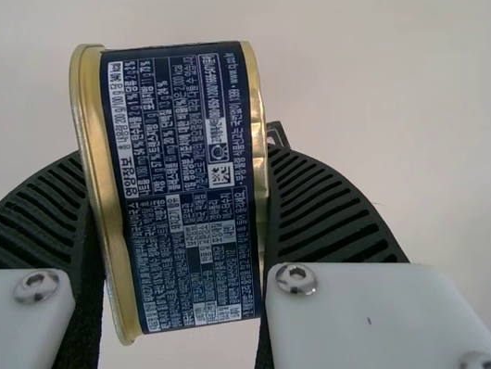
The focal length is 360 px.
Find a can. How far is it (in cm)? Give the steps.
Location: (169, 118)
Opposite edges: (157, 46), (202, 325)
Apparent size = √((202 − 157)² + (325 − 46)²) = 283 px
Actual size ≈ 8.0 cm
Distance from the camera = focal length × actual size ÷ apparent size = 360 × 8.0 ÷ 283 = 10.2 cm
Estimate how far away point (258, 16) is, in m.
0.356
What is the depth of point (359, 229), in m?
0.085
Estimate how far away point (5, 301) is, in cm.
6.2
